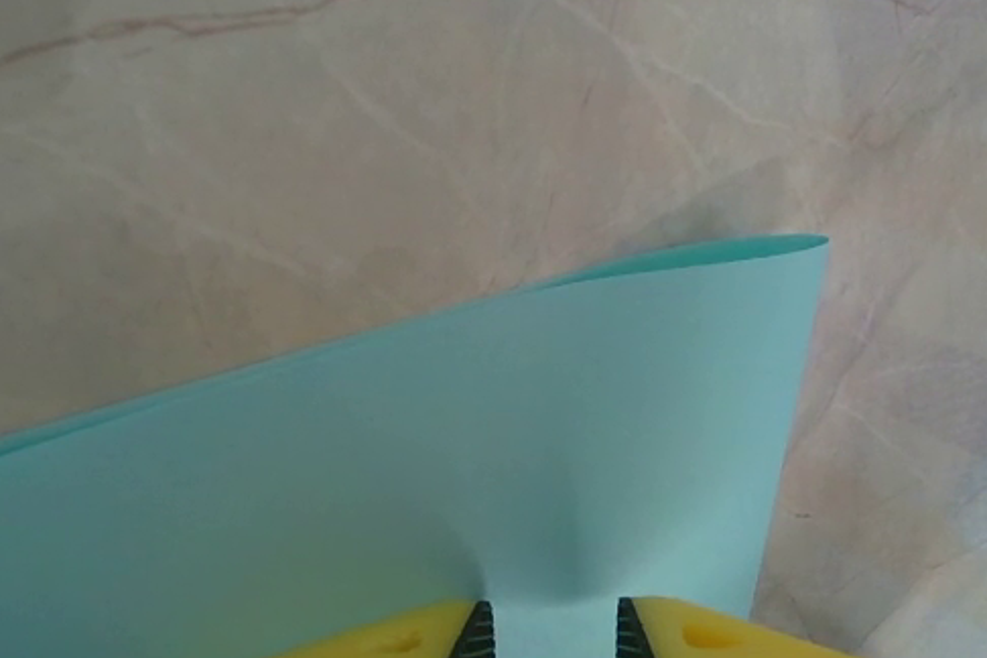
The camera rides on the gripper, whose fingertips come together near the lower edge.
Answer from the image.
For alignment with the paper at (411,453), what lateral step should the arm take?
Left: 1.3 centimeters.
